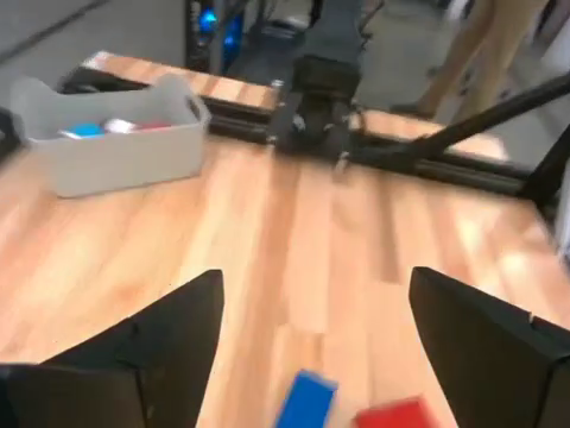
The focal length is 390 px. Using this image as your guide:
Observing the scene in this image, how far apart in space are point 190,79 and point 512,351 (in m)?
0.713

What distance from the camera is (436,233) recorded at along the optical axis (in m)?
0.502

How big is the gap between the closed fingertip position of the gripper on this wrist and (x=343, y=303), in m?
0.300

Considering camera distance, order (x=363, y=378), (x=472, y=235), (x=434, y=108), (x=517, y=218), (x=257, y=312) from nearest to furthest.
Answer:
(x=363, y=378) < (x=257, y=312) < (x=472, y=235) < (x=517, y=218) < (x=434, y=108)

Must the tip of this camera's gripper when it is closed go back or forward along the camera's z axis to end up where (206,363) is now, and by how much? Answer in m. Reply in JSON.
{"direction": "back", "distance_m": 0.021}

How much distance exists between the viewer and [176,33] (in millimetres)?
2858

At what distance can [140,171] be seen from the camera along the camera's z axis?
456mm

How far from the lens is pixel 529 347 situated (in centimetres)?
6.2

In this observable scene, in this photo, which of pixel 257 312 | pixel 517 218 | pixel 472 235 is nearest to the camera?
pixel 257 312

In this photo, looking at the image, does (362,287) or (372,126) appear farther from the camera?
(372,126)

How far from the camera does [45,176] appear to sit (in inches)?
15.98

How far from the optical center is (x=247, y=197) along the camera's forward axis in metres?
0.492

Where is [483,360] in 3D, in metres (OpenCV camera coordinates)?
(0.038, 0.028, 0.073)

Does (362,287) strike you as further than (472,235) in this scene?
No

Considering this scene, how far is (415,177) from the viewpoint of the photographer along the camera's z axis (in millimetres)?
589

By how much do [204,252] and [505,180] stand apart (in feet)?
1.566

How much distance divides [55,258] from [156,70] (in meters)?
0.442

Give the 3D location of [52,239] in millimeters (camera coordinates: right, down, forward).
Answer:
(-239, 26, 394)

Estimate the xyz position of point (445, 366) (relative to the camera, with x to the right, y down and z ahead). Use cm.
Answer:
(3.7, 3.5, 8.7)

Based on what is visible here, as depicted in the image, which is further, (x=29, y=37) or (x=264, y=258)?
(x=29, y=37)

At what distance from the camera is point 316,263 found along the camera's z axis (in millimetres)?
431

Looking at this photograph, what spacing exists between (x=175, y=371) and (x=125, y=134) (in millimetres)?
387

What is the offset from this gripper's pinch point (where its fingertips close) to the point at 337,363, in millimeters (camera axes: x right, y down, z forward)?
(37, 115, 238)

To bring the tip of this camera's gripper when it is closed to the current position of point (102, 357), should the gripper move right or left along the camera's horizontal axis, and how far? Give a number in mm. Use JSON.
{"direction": "left", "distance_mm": 39}

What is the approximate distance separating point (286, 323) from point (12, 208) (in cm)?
32.0

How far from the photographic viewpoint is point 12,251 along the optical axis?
37.6 cm

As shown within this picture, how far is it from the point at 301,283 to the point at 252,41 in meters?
2.290
